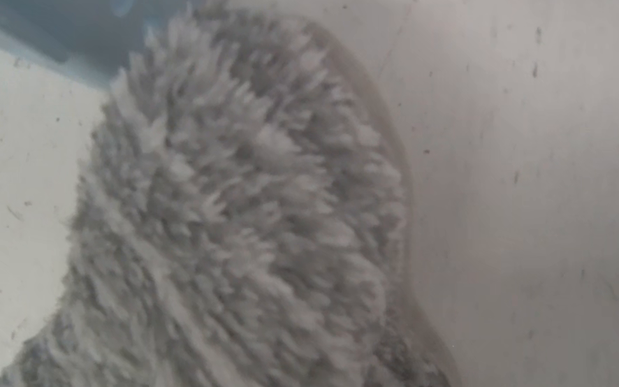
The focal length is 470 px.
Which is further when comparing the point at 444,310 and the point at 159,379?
the point at 444,310

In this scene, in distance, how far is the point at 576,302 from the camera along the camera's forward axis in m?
0.123

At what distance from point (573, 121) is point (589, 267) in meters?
0.033

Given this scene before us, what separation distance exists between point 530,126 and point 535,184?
0.013 m

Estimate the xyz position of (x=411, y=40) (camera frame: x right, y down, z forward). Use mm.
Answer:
(25, -36, 128)

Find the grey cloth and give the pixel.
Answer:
(230, 253)

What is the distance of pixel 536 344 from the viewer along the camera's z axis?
12.2cm

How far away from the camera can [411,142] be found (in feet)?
0.410

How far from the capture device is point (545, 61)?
12.9 centimetres

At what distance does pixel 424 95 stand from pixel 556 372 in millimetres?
69

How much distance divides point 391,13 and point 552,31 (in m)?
0.039

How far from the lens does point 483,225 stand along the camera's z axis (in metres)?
0.125

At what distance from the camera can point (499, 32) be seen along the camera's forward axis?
129 mm

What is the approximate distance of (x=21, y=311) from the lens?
0.378 ft

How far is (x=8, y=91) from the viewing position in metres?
0.120

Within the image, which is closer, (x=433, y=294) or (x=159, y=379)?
(x=159, y=379)

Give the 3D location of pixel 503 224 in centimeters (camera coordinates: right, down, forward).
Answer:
(4.6, 0.7, 12.5)
